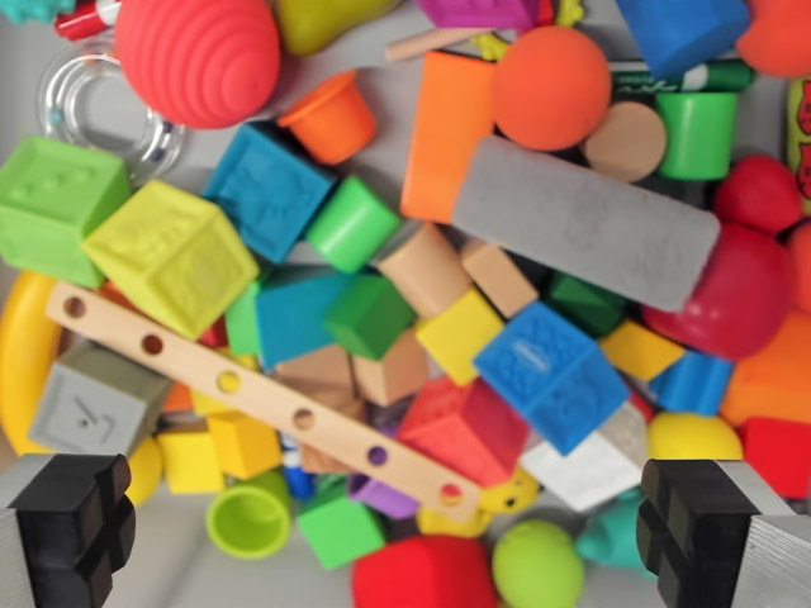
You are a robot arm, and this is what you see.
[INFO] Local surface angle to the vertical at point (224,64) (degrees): 62
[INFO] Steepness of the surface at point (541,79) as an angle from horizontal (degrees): 14
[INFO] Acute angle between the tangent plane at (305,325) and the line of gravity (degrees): 42
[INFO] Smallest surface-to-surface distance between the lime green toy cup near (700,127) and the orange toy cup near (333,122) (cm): 15.3
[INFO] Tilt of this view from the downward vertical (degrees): 16
